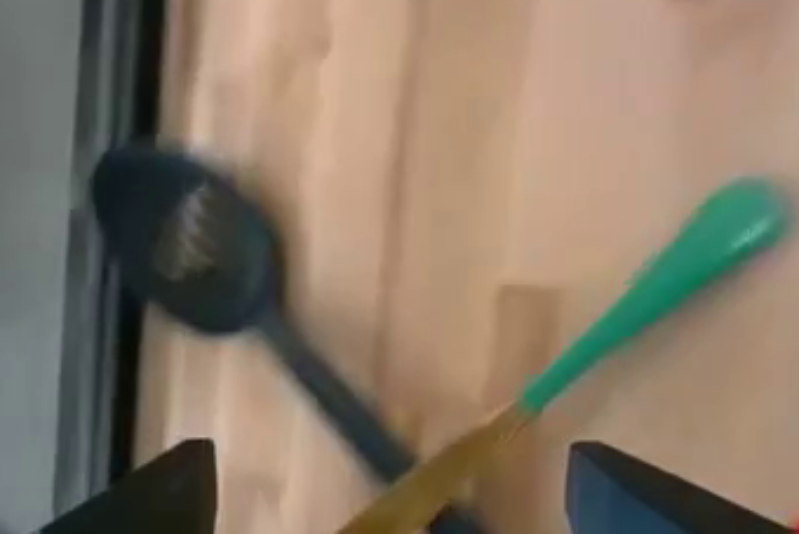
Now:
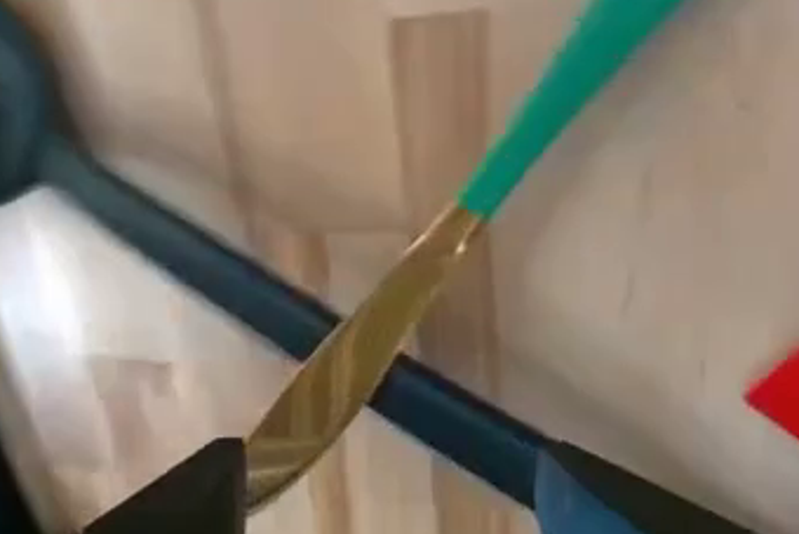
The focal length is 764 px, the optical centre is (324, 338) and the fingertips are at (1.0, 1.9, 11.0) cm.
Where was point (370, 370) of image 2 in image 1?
[428, 506]
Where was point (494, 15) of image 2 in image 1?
[568, 292]
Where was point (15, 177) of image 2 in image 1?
[241, 317]
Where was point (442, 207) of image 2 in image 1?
[509, 400]
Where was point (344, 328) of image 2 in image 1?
[419, 470]
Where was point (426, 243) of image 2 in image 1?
[492, 422]
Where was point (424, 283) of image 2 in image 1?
[482, 451]
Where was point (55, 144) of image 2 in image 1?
[269, 303]
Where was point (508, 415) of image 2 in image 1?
out of view
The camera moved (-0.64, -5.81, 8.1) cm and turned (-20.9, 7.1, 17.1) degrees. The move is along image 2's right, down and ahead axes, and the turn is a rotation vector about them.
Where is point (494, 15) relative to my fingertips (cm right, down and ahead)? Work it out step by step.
Match in image 1: (568, 292)
Lens distortion: small
Corrected for the turn = (568, 292) rotated by (20.9, -7.1, -17.1) degrees = (419, -62)
Disparity in y = -62 - 15 = -77 px
Pixels from centre = -62 - 338 = -400 px
Depth = (focal length * move down - pixels from centre * move ahead) / disparity = (764 * (-5.81) - (-400) * 8.1) / (-77) = (-4438.84 - (-3240)) / (-77) = -1198.84 / (-77) = 15.6 cm
Right of the camera = (x - centre x) * depth / focal length = (494 - 324) * 15.6 / 764 = 3.5 cm
Down from the camera = (y - centre y) * depth / focal length = (15 - 338) * 15.6 / 764 = -6.6 cm
Offset = (right, down, depth) - fingertips = (3.5, -6.6, 15.6) - (1.0, 1.9, 11.0) = (2.5, -8.5, 4.6) cm
Between the fingers? no
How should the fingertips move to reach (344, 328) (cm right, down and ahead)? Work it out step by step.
Match in image 1: (419, 470)
Lens distortion: small
Corrected for the turn = (419, 470) rotated by (20.9, -7.1, -17.1) degrees = (317, 172)
Disparity in y = 172 - 328 = -156 px
Pixels from centre = 172 - 338 = -166 px
Depth = (focal length * move down - pixels from centre * move ahead) / disparity = (764 * (-5.81) - (-166) * 8.1) / (-156) = (-4438.84 - (-1344.6)) / (-156) = -3094.24 / (-156) = 19.8 cm
Right of the camera = (x - centre x) * depth / focal length = (344 - 324) * 19.8 / 764 = 0.5 cm
Down from the camera = (y - centre y) * depth / focal length = (328 - 338) * 19.8 / 764 = -0.3 cm
Offset = (right, down, depth) - fingertips = (0.5, -0.3, 19.8) - (1.0, 1.9, 11.0) = (-0.5, -2.2, 8.8) cm
Between the fingers? no
